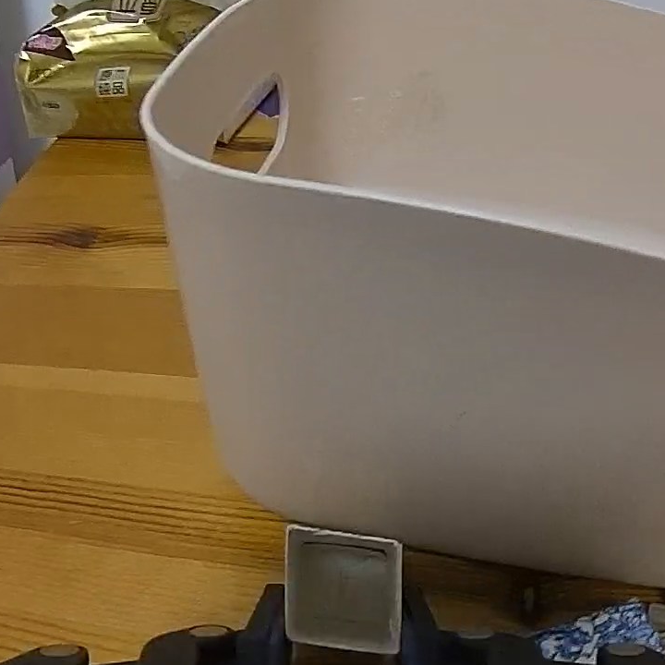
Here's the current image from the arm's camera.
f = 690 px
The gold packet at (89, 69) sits 13.0 inches from the camera.
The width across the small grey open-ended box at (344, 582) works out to 0.9 inches.
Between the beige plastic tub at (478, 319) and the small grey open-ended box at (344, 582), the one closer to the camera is the beige plastic tub.
